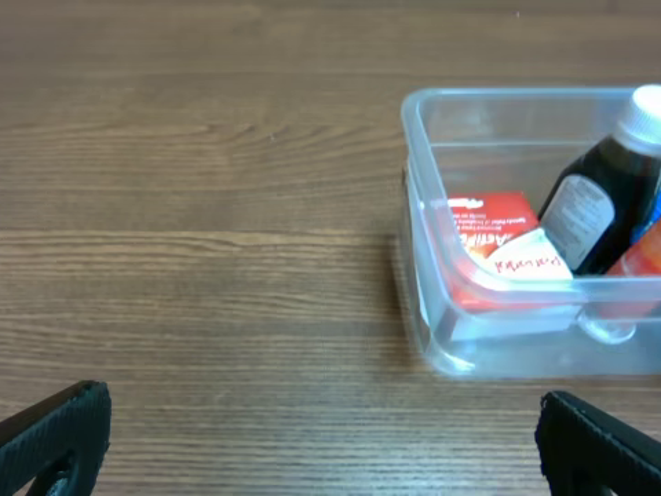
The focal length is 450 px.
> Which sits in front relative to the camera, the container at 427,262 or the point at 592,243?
the container at 427,262
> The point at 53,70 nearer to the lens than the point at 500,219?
no
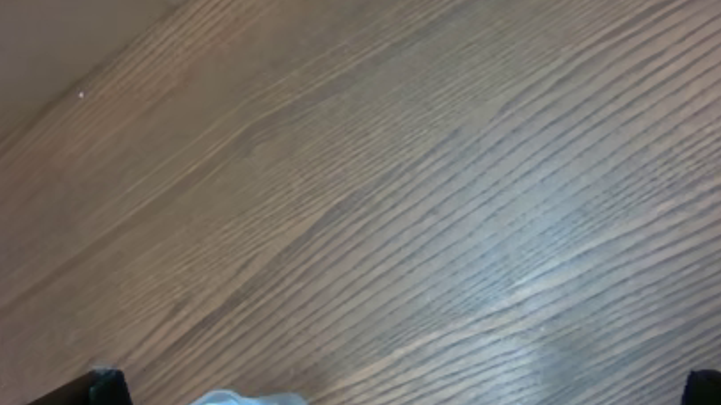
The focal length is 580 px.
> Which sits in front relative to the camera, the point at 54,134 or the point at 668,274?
the point at 668,274
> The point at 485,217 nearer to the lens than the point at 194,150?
yes
